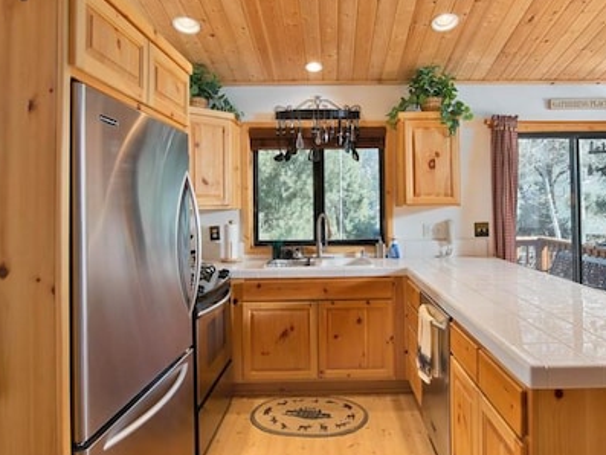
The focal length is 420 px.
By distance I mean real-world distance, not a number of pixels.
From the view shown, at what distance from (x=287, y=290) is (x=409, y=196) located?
1222mm

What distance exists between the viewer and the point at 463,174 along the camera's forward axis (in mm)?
3631

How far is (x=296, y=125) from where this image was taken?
359 centimetres

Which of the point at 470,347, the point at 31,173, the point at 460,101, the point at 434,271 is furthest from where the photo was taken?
the point at 460,101

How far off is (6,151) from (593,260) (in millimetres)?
4272

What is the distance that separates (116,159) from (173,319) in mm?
753

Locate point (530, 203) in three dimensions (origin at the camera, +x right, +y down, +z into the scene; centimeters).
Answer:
(208, -22, 370)

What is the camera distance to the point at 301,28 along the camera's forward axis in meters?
2.88

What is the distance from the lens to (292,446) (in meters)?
2.60

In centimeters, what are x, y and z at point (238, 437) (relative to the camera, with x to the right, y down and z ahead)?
(-37, 126, 273)

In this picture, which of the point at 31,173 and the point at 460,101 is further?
the point at 460,101

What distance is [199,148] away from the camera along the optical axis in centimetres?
328

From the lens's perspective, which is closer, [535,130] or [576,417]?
[576,417]

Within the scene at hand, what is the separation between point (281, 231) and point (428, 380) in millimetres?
1930

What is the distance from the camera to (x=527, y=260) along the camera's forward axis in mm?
3751

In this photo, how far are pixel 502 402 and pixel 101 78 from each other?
1.65 metres

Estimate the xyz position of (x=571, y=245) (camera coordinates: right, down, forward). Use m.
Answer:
(2.45, 0.15, 3.70)

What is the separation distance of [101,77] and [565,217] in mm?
3836

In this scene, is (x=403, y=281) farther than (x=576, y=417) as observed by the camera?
Yes

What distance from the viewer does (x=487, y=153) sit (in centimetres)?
360

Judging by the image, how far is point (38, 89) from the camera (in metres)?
1.20

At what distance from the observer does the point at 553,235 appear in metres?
3.71

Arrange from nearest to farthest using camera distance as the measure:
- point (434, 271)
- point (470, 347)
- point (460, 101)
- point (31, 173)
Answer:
point (31, 173)
point (470, 347)
point (434, 271)
point (460, 101)
